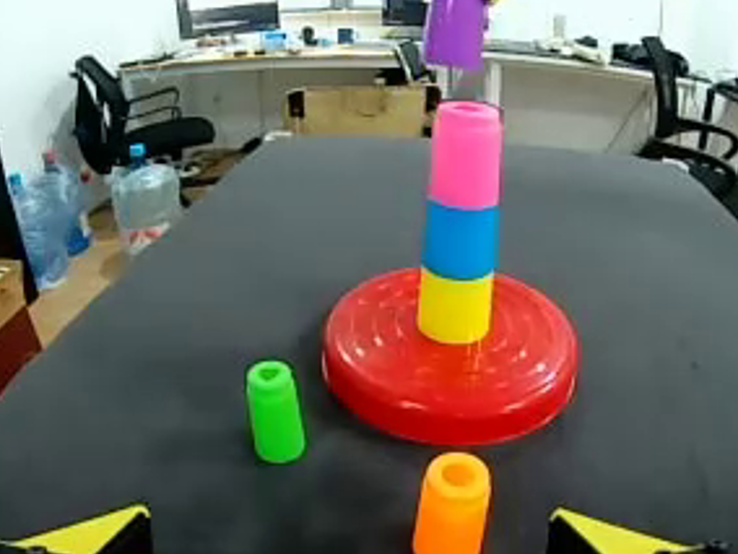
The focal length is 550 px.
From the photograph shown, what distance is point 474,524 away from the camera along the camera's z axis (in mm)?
210

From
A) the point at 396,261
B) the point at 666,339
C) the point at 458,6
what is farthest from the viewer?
the point at 396,261

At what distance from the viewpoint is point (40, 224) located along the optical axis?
6.268 feet

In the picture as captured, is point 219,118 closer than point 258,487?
No

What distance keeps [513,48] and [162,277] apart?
7.695ft

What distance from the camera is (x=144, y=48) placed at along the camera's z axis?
8.786 ft

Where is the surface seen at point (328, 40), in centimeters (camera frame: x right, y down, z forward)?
(-19.3, -114.0, 246.0)

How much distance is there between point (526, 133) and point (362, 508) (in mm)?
2660

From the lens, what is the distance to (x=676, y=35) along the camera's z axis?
237.3cm

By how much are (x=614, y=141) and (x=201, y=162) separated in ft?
7.007

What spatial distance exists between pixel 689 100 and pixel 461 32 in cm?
273.2

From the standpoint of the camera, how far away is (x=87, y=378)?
348 millimetres

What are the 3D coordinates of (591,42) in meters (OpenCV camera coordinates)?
(1.079, -1.166, 2.363)

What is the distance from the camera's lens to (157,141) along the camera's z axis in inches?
88.56

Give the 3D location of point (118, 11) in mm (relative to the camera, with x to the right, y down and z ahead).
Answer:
(-1292, -1401, 2400)

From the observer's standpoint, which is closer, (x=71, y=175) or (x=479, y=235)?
(x=479, y=235)

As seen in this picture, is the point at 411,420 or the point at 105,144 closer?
the point at 411,420

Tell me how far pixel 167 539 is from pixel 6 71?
7.660 ft

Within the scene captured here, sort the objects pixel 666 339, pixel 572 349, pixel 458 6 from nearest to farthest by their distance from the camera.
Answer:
1. pixel 458 6
2. pixel 572 349
3. pixel 666 339

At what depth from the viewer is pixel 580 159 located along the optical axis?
0.790 meters

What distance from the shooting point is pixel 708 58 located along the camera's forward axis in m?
2.369

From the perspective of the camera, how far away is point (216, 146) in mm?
3010

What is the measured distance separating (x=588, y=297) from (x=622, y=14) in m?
2.673
